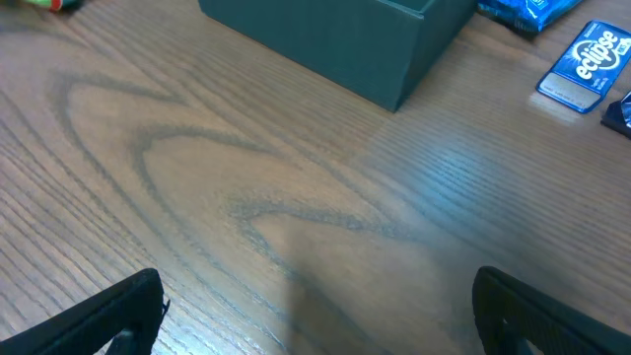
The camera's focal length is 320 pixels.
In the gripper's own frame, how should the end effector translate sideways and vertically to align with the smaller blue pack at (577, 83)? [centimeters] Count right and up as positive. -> (19, 4)
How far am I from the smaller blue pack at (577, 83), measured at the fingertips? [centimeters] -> 25
